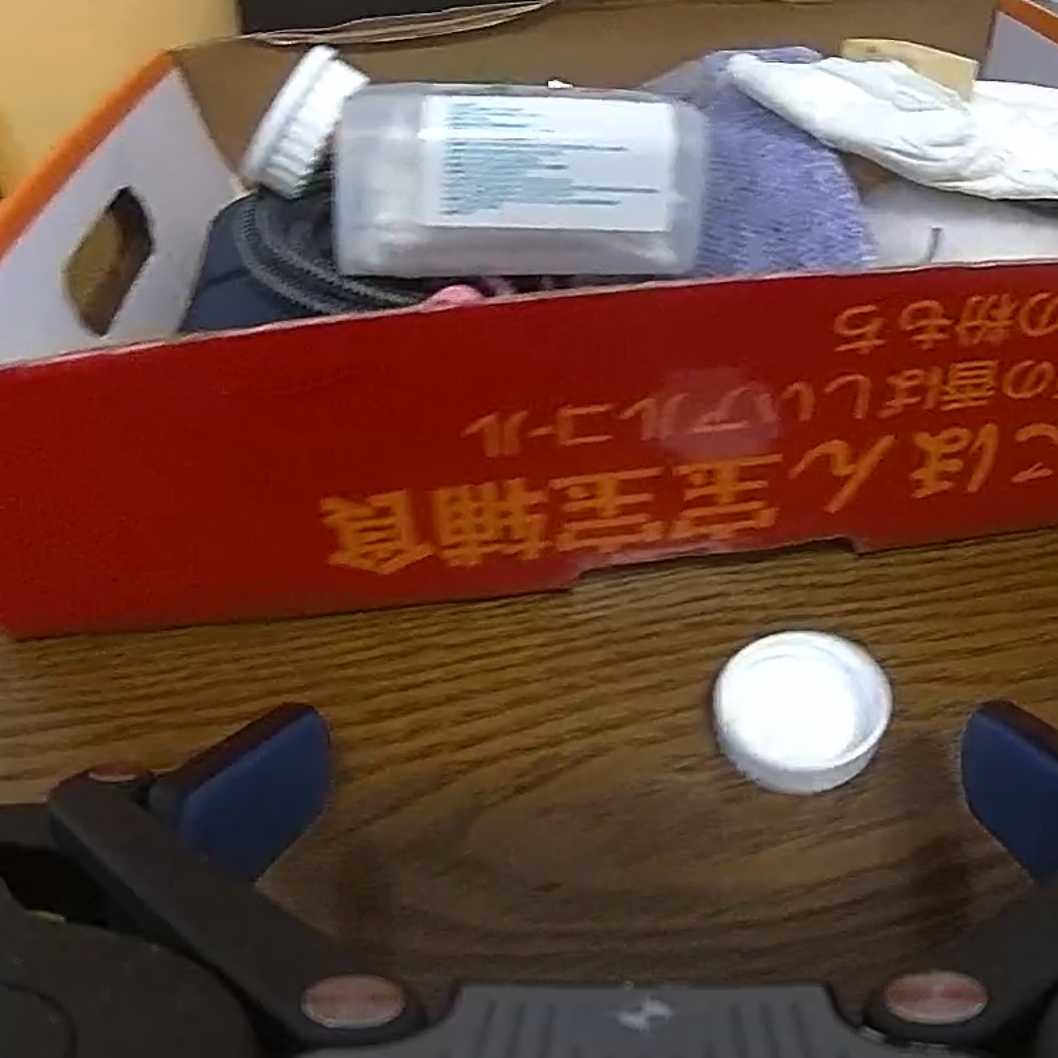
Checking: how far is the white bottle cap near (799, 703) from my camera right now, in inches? The depth is 6.6 in.
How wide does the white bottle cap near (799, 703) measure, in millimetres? Roughly 30 mm.
